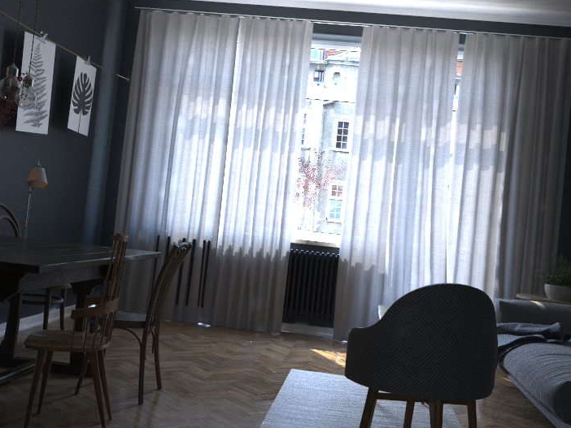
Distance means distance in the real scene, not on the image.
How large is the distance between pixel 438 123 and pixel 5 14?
11.6 ft

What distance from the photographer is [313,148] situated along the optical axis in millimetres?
6725

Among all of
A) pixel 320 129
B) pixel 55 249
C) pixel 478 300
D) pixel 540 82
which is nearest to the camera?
pixel 478 300

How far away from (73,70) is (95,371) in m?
3.36

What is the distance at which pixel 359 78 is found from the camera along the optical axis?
6303 mm

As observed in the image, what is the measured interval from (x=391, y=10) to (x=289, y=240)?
2.27m

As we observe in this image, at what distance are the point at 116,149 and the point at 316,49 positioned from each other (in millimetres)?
2086

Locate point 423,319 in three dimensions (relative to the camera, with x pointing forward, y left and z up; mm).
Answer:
(2788, -531, -407)

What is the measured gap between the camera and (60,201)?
5796mm

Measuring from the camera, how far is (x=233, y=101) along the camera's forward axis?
253 inches

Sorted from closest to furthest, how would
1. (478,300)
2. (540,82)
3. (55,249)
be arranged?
(478,300) < (55,249) < (540,82)

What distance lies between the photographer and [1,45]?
4642 millimetres

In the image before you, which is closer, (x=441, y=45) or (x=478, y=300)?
(x=478, y=300)

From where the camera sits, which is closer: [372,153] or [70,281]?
[70,281]

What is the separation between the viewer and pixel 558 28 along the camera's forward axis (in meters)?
6.29

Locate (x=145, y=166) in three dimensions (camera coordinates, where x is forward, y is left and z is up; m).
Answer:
(6.49, 1.26, 0.43)

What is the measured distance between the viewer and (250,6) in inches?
260

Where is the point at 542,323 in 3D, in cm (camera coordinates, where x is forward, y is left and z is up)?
(492, -175, -75)

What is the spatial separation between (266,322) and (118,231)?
5.13 feet

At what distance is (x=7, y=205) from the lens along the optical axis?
496 centimetres

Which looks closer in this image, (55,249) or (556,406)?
(556,406)

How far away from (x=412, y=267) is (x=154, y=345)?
2.89 meters

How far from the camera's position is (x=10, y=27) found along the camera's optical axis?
4.73 metres
